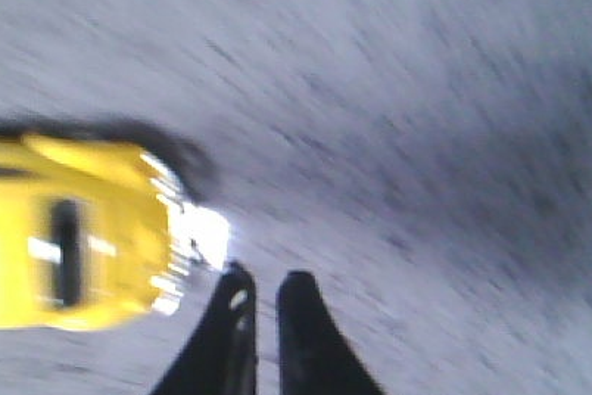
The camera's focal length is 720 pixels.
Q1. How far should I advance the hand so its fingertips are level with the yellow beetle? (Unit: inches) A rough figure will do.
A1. 2

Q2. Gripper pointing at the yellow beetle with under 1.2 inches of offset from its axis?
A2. no

